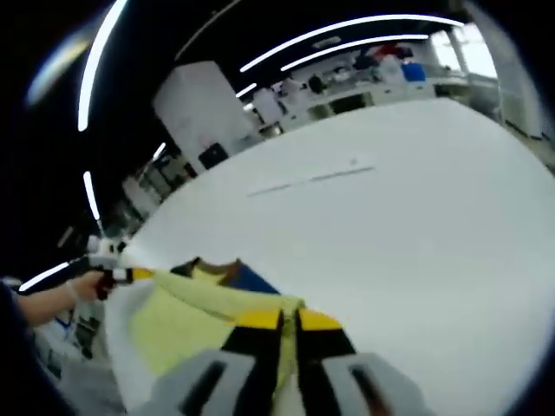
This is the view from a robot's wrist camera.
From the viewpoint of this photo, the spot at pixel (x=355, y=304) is 5.5 inches away.
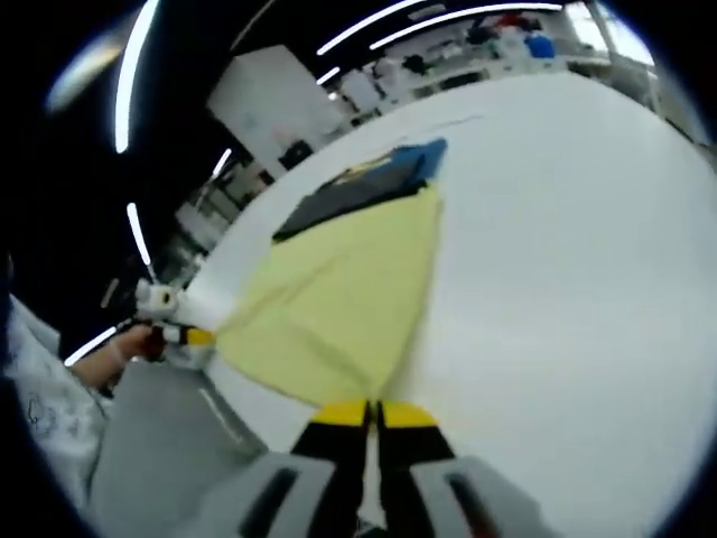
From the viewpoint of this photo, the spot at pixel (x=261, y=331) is 10.7 inches away.
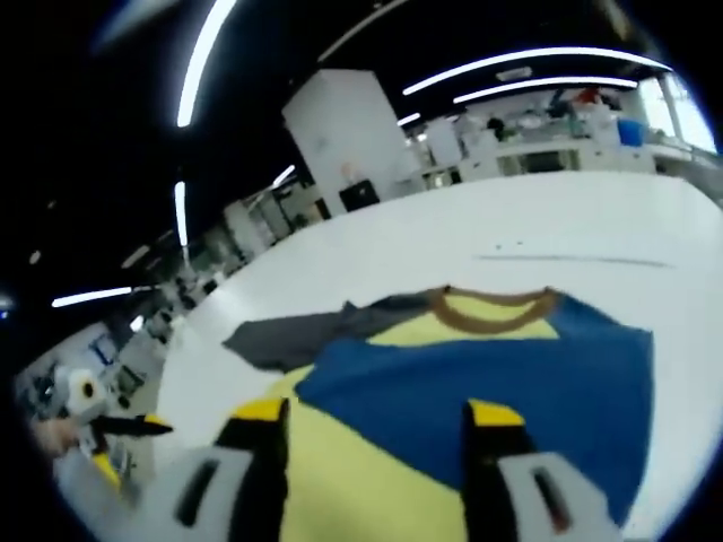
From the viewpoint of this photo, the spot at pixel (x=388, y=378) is 7.9 inches away.
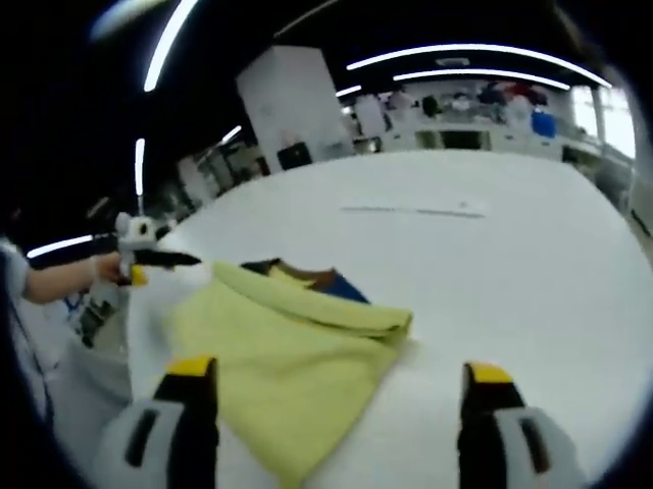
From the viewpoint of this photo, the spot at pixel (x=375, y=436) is 4.6 inches away.
